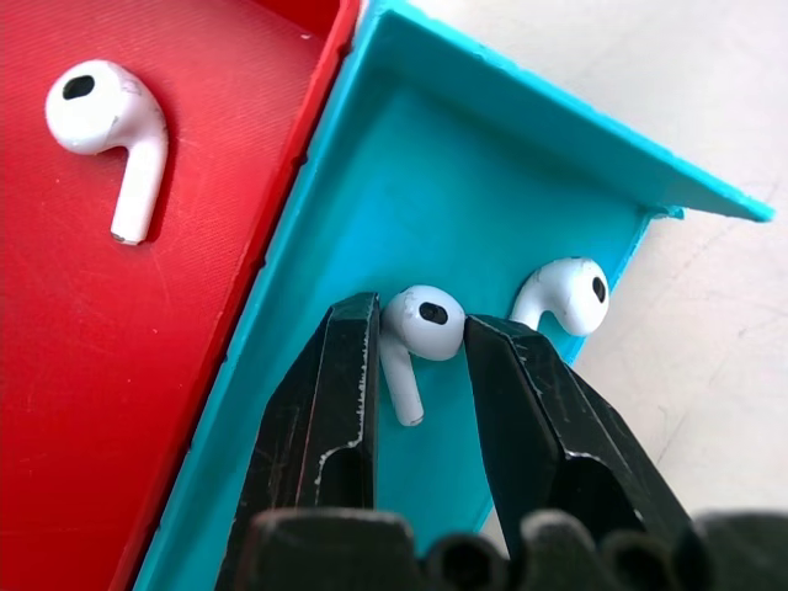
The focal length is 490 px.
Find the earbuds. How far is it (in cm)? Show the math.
Pixel: (424, 318)
Opposite edges: (390, 388), (442, 290)
Size in pixels = √((442 − 390)² + (388 − 290)²) = 111 px
Real size ≈ 2.3 cm
Distance from the camera = focal length × real size / size in pixels = 490 × 2.3 / 111 = 10.2 cm
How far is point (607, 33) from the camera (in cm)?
10.1
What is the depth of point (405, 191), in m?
0.101
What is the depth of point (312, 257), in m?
0.101
